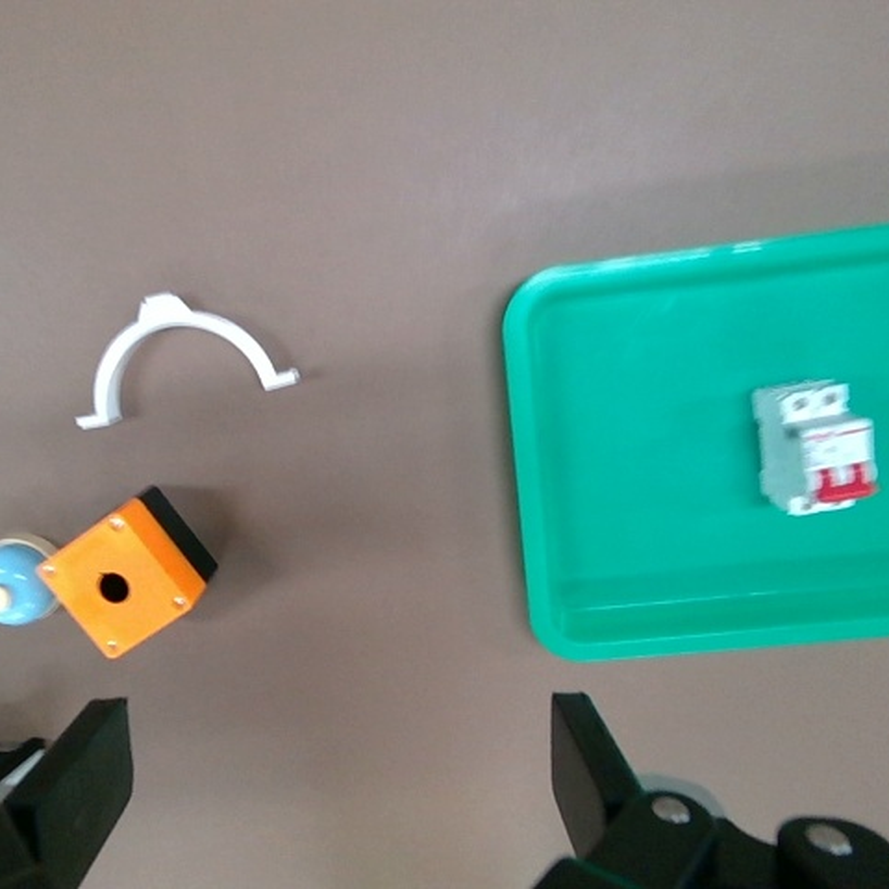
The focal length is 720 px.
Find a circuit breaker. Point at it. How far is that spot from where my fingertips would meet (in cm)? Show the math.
Where the fingertips would meet: at (340, 708), depth ≈ 16.4 cm
Circuit breaker: at (817, 449), depth ≈ 40.4 cm
Ahead = object depth - fingertip depth = 40.4 - 16.4 = 24.0 cm
Right of the fingertips ≈ 25.5 cm
Down from the fingertips ≈ -5.9 cm
Distance = √(ahead² + right² + down²) = √(24.0² + 25.5² + (-5.9)²) = 35.5 cm
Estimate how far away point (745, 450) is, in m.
0.471
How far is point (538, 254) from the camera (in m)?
0.449
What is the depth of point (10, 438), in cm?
50.3
